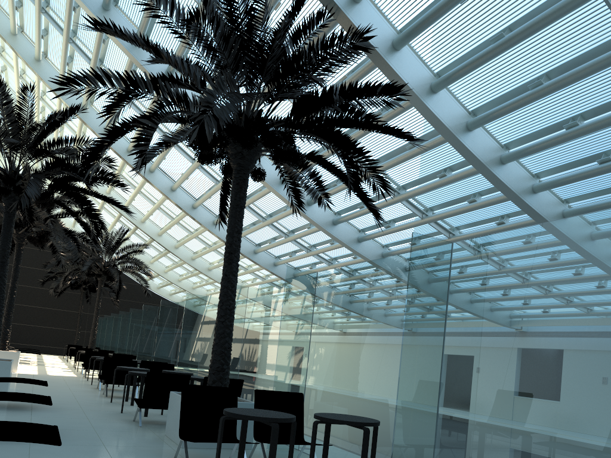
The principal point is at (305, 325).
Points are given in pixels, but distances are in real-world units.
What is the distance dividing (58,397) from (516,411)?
9.64 metres

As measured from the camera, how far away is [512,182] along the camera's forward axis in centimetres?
970

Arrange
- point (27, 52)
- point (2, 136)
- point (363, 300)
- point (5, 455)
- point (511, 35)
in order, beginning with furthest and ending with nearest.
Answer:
point (27, 52) → point (2, 136) → point (511, 35) → point (363, 300) → point (5, 455)

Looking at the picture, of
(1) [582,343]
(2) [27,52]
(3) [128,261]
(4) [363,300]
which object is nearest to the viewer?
(1) [582,343]

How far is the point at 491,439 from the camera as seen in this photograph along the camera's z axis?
14.8 ft

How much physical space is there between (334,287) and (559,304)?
358cm

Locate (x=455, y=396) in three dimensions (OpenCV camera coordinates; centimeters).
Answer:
(143, 67, 495)

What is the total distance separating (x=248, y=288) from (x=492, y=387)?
6476 millimetres

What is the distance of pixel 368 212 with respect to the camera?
1344 cm

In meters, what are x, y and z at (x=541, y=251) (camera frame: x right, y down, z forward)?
(1.95, -0.61, 4.29)

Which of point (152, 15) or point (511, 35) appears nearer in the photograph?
point (152, 15)

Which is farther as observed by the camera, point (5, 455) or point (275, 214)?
point (275, 214)

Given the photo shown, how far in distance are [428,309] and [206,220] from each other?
15668mm

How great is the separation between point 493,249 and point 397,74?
5085 millimetres

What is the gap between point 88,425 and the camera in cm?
781

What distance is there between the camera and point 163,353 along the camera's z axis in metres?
15.1

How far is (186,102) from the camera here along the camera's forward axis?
748 cm

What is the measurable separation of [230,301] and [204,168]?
33.2 ft

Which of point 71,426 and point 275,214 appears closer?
point 71,426

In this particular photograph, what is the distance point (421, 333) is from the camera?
505cm

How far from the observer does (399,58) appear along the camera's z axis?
8.52 metres

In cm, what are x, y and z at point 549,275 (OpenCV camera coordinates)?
(197, -41, 419)

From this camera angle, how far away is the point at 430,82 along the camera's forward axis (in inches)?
347
